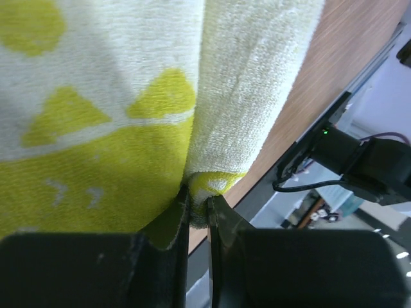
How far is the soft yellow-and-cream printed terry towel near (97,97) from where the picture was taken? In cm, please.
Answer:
Approx. 8 cm
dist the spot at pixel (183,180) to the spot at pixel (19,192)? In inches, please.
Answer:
Approx. 3 in
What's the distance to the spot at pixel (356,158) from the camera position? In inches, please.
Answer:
Approx. 14 in
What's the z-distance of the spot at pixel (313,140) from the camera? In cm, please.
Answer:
Approx. 39 cm
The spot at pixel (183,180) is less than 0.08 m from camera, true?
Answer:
Nope
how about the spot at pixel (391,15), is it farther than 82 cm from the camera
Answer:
Nope
